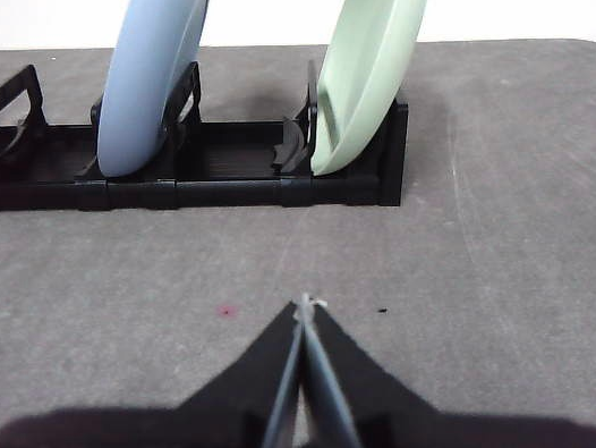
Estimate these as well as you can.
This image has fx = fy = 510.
**Question:** Where in the image do you see the pale green plate, and how far from the camera (in centimeters)?
**Answer:** column 374, row 57, 29.6 centimeters

**Question:** The black plate rack located at column 222, row 176 — depth? Answer in a sentence.
**Answer:** The camera sees the black plate rack located at column 222, row 176 at a depth of 41.5 centimeters.

**Question:** Which is farther from the spot the photo was taken from, the spot at column 341, row 346 or the spot at column 341, row 178? Answer in a sentence.
**Answer:** In this photo, of the spot at column 341, row 346 and the spot at column 341, row 178, the more distant one is the spot at column 341, row 178.

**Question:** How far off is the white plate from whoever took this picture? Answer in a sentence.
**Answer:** There isn't a white plate in this view.

**Question:** Please tell me the depth of the spot at column 544, row 137 as seen from the camera. Answer in a sentence.
**Answer:** Relative to the camera, the spot at column 544, row 137 sits at a depth of 46.5 centimeters.

**Question:** Where in the image can you see a blue plate?
**Answer:** column 154, row 57

